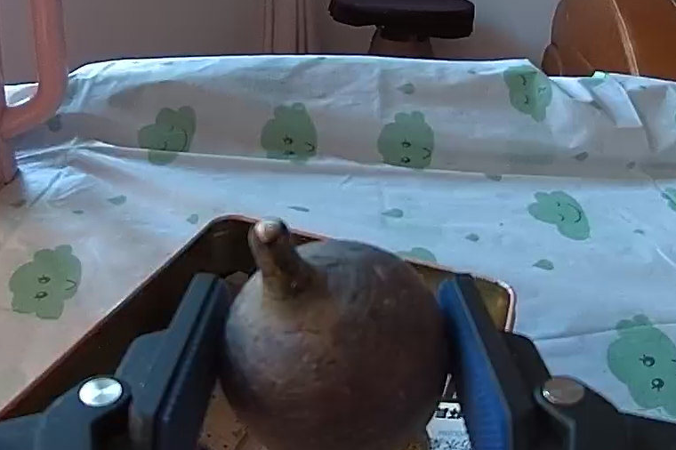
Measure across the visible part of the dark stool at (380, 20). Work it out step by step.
Real size: about 56.7 cm
Opposite edges: (331, 17), (473, 27)
Size in pixels = sqrt((473 - 331)^2 + (27 - 17)^2) = 142 px
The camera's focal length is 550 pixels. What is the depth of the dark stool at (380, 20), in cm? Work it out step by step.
Distance from the camera = focal length * real size / size in pixels = 550 * 56.7 / 142 = 219.6 cm
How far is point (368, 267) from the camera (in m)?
0.103
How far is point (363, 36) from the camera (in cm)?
242.2
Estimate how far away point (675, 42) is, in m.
1.196
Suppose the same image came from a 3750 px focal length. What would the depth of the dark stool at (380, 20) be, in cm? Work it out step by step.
Distance from the camera = focal length * real size / size in pixels = 3750 * 56.7 / 142 = 1497.4 cm
